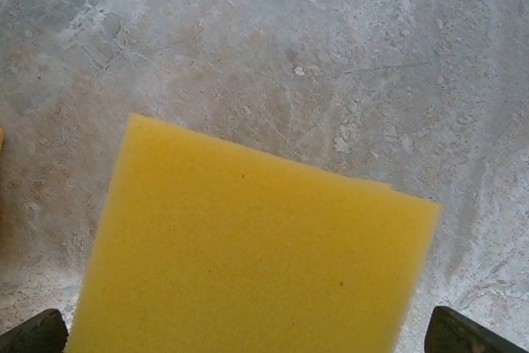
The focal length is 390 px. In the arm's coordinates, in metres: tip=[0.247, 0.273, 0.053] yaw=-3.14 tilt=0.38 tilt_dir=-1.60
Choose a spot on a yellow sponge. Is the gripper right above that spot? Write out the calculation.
Yellow sponge: pixel (245, 288)
Going straight down, the gripper lands at: (247, 329)
Gap right in the picture ≈ -0.001 m
Gap up in the picture ≈ 0.016 m
Picture right, in the arm's axes = (cos(yaw), sin(yaw)) = (cos(-3.14), sin(-3.14)) = (-1.000, -0.002)
Picture up, in the arm's axes = (-sin(yaw), cos(yaw)) = (0.002, -1.000)
Move = gap right × picture right + gap up × picture up = -0.001 × (-1.000, -0.002) + 0.016 × (0.002, -1.000) = (0.001, -0.016) m
New position = tip + move = (0.247, 0.273) + (0.001, -0.016) = (0.248, 0.257) m
Distance to move = √(0.001² + (-0.016)²) = 0.016 m
Lined up (within 0.02 m)? 0.016 < 0.02, so yes
